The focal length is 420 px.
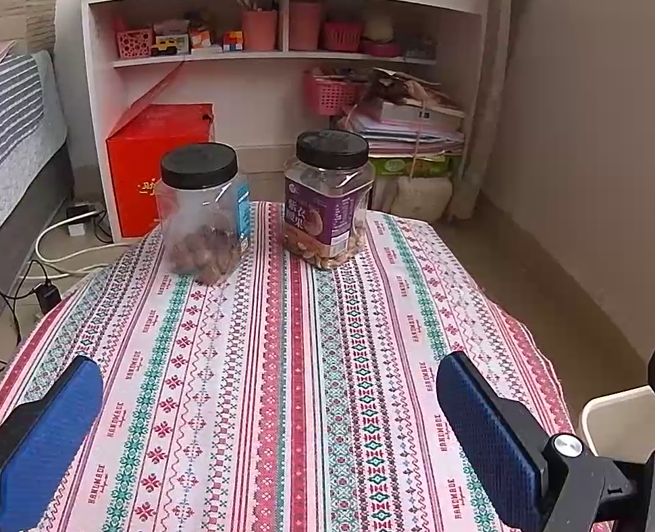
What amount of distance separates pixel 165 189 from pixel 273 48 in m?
0.819

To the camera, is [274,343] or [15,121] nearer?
[274,343]

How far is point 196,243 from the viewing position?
1.614 ft

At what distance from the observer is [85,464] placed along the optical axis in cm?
29.5

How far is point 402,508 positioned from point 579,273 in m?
0.816

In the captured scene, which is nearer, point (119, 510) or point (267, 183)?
point (119, 510)

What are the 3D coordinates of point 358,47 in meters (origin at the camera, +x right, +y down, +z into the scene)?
(0.109, -0.647, 1.116)

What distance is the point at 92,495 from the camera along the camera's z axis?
10.74 inches

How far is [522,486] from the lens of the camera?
0.069 m

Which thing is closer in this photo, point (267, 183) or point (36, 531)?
point (36, 531)

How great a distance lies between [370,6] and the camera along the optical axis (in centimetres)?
109.3

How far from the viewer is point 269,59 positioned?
1.205 metres

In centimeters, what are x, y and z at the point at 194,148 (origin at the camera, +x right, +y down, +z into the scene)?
(-16.6, -14.8, 48.7)

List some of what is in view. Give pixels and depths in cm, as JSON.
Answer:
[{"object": "red box", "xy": [134, 163], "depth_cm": 92.7}, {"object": "patterned tablecloth", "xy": [279, 406], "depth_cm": 38.6}]

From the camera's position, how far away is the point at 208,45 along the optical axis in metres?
0.996

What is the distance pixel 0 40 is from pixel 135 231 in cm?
66.2

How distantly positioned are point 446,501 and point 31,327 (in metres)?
0.851

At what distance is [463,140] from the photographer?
1088 mm
